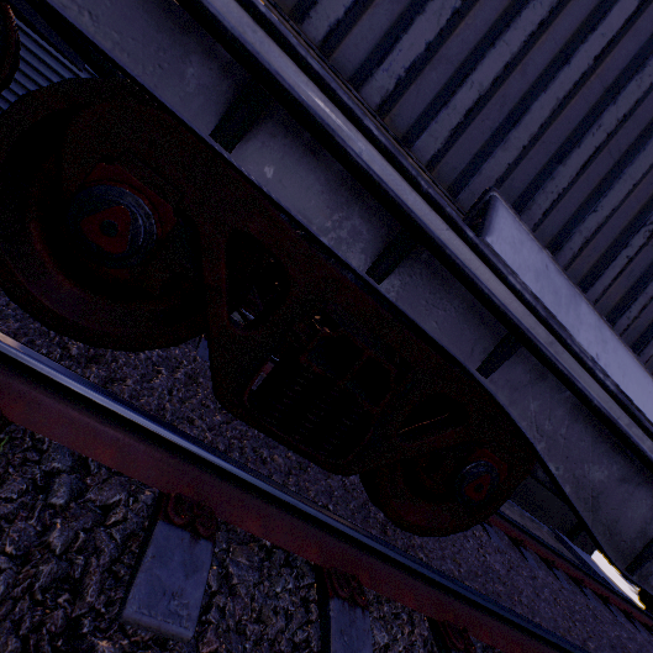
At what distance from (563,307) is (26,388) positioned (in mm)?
2074

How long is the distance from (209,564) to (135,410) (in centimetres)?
58

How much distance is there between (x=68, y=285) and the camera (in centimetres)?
157

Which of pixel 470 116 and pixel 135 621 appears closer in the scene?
pixel 135 621

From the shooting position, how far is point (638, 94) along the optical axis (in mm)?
1665

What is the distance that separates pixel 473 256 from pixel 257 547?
1.45m

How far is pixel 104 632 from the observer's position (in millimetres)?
1057

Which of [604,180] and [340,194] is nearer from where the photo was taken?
[340,194]

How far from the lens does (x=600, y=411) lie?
5.94 ft

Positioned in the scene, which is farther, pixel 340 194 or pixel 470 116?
pixel 470 116

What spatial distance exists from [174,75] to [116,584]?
1516 millimetres

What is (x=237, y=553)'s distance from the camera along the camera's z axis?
1.54 m

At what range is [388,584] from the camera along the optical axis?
1892 millimetres

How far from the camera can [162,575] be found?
1.22m

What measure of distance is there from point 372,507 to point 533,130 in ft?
8.10

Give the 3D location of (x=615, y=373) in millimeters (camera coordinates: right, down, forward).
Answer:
(1393, 224, 1843)

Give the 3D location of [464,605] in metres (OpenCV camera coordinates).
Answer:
(0.75, 1.51, 2.10)

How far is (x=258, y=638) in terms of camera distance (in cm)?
133

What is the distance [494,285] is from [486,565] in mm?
3093

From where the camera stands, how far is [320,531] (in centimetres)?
175

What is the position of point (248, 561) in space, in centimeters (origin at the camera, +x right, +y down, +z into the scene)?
(-30, 91, 155)

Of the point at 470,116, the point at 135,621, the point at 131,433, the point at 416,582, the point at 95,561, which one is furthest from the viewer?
the point at 416,582

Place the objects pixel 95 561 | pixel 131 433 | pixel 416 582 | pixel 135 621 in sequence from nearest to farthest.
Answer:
1. pixel 135 621
2. pixel 95 561
3. pixel 131 433
4. pixel 416 582
